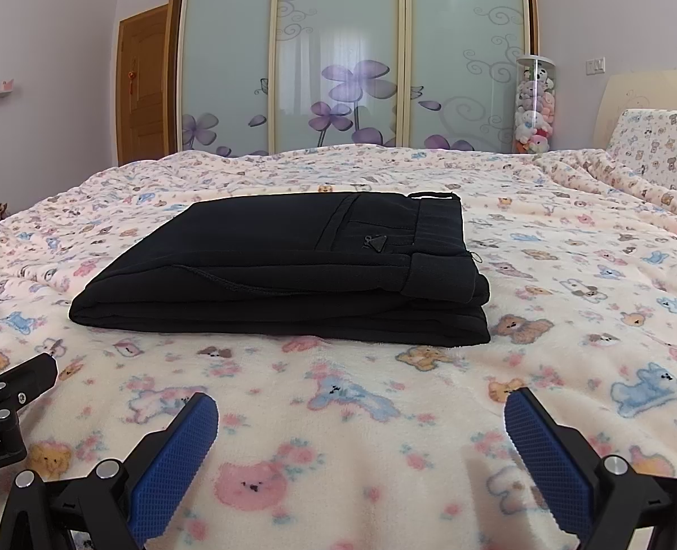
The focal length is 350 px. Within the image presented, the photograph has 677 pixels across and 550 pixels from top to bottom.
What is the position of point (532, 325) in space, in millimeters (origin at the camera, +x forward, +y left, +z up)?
(203, -128, -32)

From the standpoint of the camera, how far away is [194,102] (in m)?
2.176

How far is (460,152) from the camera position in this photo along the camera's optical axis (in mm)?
1121

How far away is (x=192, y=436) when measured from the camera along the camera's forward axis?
0.089m

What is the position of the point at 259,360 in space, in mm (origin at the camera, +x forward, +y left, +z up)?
(192, 46, -49)

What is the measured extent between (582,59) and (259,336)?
7.086 ft

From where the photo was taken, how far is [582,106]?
4.561 feet

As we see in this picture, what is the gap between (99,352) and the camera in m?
0.181

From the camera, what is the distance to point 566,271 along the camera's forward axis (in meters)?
0.290

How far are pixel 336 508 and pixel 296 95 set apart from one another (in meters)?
2.407

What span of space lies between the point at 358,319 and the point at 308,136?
7.323 feet

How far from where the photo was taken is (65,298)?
0.264 m

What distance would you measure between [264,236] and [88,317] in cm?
16.8

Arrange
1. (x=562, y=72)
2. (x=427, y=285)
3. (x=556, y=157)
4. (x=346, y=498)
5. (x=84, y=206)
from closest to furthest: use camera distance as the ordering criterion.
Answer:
(x=346, y=498) < (x=427, y=285) < (x=84, y=206) < (x=556, y=157) < (x=562, y=72)

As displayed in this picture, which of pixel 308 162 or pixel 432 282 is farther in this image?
pixel 308 162

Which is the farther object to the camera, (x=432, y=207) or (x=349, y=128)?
(x=349, y=128)

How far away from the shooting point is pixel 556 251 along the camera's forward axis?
346 mm

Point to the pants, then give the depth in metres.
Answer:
[284,276], 0.213 metres
